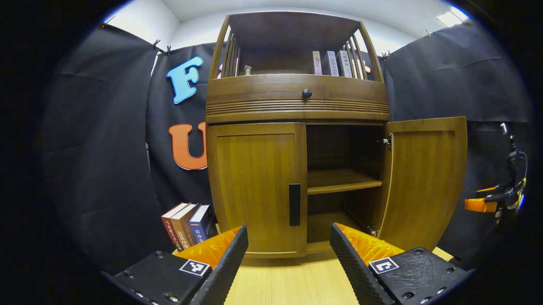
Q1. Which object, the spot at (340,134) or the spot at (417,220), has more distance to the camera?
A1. My answer is the spot at (340,134).

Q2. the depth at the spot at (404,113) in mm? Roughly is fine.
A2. Roughly 840mm from the viewpoint.

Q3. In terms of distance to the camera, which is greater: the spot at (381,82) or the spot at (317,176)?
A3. Looks like the spot at (317,176).

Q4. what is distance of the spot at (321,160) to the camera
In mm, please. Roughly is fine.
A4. Its depth is about 752mm.

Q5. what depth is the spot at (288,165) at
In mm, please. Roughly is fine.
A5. Approximately 420mm.

